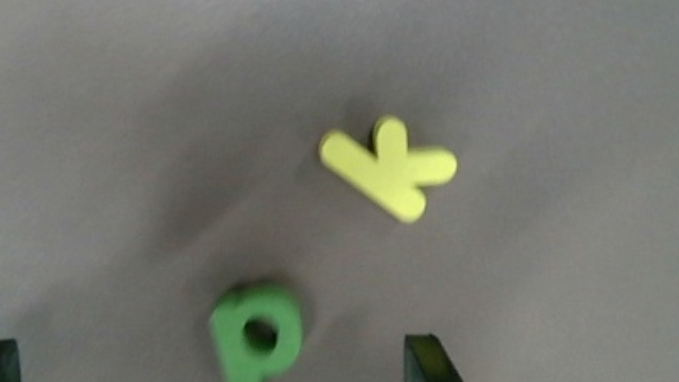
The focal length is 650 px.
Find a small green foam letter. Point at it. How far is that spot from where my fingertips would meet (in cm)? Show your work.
Where the fingertips would meet: pixel (213, 347), depth ≈ 16.4 cm
Small green foam letter: pixel (255, 322), depth ≈ 19.0 cm
Forward = object depth - fingertip depth = 19.0 - 16.4 = 2.6 cm
Right of the fingertips ≈ 1.1 cm
Down from the fingertips ≈ 0.2 cm
Total distance = √(forward² + right² + down²) = √(2.6² + 1.1² + 0.2²) = 2.8 cm
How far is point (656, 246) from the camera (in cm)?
18.9
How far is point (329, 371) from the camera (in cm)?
19.4
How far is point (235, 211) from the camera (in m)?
0.187
